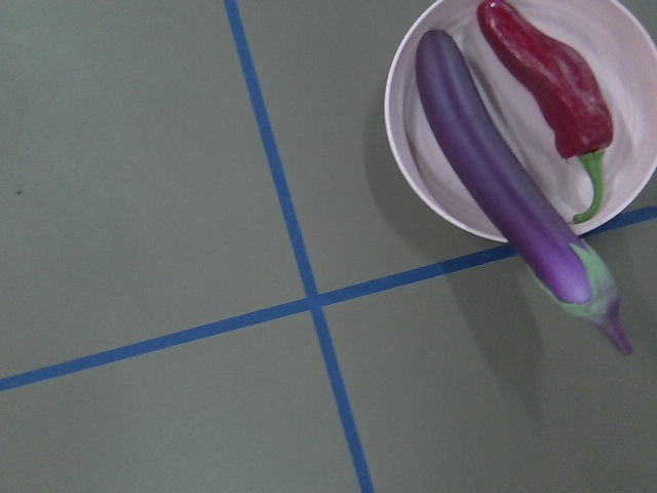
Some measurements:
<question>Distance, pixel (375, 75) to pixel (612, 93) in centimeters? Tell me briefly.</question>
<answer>Looks like 18.0 centimetres.</answer>
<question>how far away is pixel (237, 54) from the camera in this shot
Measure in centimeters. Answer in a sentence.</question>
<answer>It's 39.1 centimetres away.</answer>
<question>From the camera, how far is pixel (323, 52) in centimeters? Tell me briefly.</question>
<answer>Around 38.5 centimetres.</answer>
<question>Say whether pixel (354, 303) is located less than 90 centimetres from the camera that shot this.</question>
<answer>Yes</answer>
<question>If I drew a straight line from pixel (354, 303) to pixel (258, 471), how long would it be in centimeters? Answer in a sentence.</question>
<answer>I get 15.4 centimetres.</answer>
